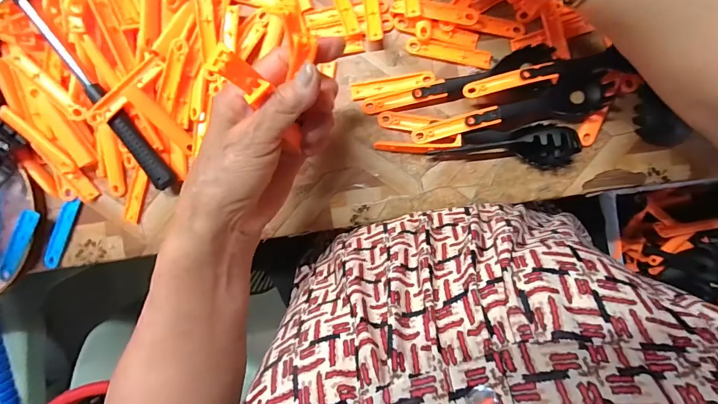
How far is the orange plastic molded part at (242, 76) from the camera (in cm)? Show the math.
Opposite edges: (213, 54), (267, 100)
True span ≈ 4.0 cm
Span in pixels = sqrt((267 - 213)^2 + (100 - 54)^2) = 71 px
Focal length ≈ 380 px
Distance from the camera = focal length * true span / span in pixels = 380 * 4.0 / 71 = 21.4 cm
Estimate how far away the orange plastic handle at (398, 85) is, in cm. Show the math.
Opposite edges: (350, 93), (436, 77)
True span ≈ 7.9 cm
Span in pixels = sqrt((436 - 350)^2 + (93 - 77)^2) = 87 px
Distance from the camera = focal length * true span / span in pixels = 380 * 7.9 / 87 = 34.5 cm
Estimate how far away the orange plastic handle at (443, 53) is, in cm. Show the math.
Opposite edges: (405, 44), (491, 62)
True span ≈ 8.0 cm
Span in pixels = sqrt((491 - 405)^2 + (62 - 44)^2) = 88 px
Distance from the camera = focal length * true span / span in pixels = 380 * 8.0 / 88 = 34.5 cm
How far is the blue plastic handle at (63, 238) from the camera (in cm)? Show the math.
Opposite edges: (73, 199), (48, 269)
True span ≈ 7.0 cm
Span in pixels = sqrt((73 - 48)^2 + (269 - 199)^2) = 74 px
Distance from the camera = focal length * true span / span in pixels = 380 * 7.0 / 74 = 35.9 cm
